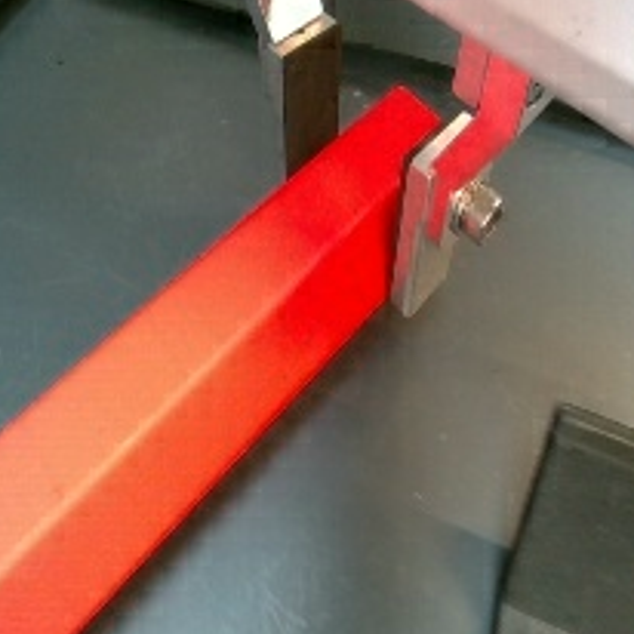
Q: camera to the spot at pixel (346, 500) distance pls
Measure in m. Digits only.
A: 0.137
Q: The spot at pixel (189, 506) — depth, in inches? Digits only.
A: 5.0
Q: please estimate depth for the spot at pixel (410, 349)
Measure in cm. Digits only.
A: 15.7
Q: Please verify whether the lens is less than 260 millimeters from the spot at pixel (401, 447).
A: yes
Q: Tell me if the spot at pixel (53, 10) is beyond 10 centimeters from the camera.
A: yes
